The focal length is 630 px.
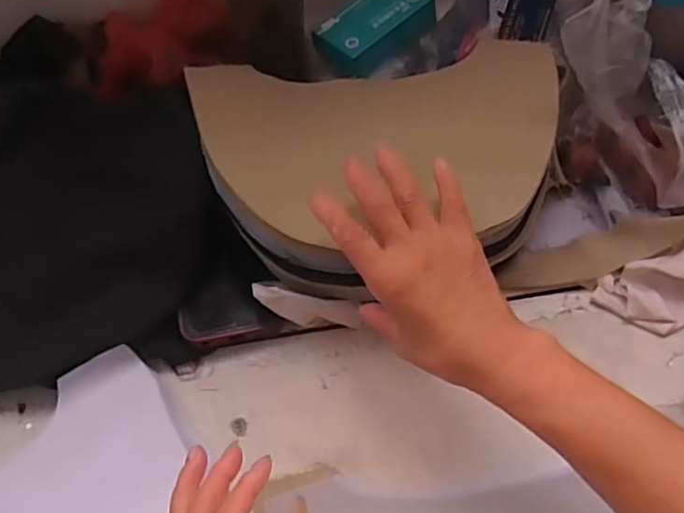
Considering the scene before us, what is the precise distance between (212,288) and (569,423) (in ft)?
0.938

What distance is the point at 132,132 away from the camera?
52.5 cm

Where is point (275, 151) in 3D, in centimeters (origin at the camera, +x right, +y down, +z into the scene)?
(-4.8, -7.7, 46.2)

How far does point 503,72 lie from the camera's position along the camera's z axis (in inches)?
19.25

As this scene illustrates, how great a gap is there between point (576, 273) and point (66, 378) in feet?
1.285

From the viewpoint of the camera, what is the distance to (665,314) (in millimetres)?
470

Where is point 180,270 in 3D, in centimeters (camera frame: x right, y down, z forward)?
(-12.5, 1.1, 49.8)

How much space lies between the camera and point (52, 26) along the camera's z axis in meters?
0.606

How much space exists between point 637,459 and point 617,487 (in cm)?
1.9

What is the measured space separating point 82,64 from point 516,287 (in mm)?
446

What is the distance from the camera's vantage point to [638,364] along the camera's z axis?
461 mm

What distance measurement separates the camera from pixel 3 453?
0.447 metres

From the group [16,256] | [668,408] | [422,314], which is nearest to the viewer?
[422,314]

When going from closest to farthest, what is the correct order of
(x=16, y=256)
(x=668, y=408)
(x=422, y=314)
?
(x=422, y=314) → (x=668, y=408) → (x=16, y=256)

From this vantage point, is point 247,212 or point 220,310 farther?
point 220,310

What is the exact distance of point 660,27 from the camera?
50.1cm

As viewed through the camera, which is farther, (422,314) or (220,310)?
(220,310)

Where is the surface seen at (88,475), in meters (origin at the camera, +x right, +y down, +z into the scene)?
(-0.166, 0.144, 0.423)

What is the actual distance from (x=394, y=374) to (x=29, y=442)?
0.858 ft

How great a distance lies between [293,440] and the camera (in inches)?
17.62

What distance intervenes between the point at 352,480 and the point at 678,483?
206mm

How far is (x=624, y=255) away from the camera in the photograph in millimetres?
489
